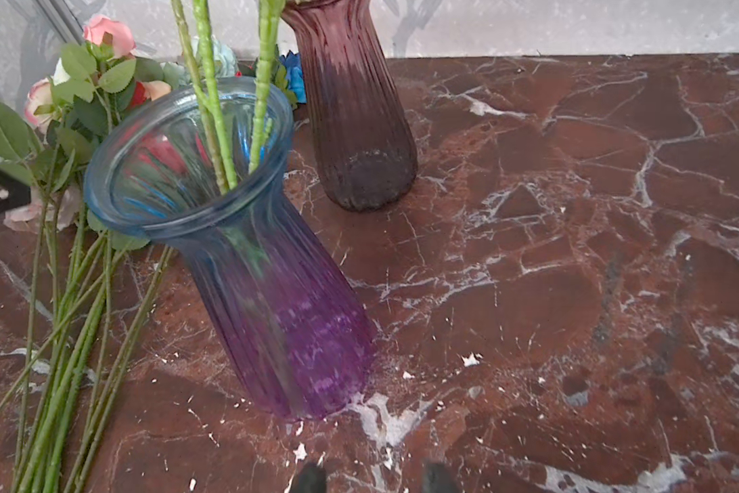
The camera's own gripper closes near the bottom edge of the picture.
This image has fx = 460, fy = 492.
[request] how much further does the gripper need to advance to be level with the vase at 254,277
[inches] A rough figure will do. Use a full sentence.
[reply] Along the tool axis, the vase at 254,277 sits beyond the tool tip by 6 in.
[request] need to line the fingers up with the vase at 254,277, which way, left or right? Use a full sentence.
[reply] In the photo, the vase at 254,277 is found to the left of the gripper.
